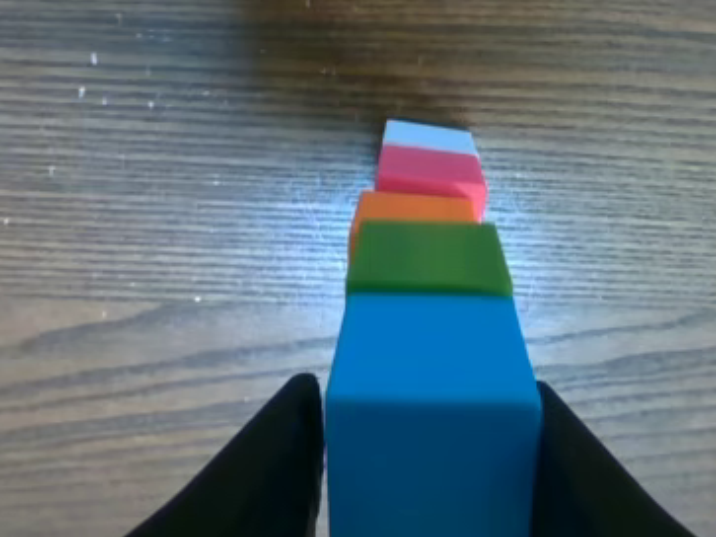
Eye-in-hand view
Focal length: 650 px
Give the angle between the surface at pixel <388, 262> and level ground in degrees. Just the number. 86
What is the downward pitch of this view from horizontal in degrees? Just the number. 65
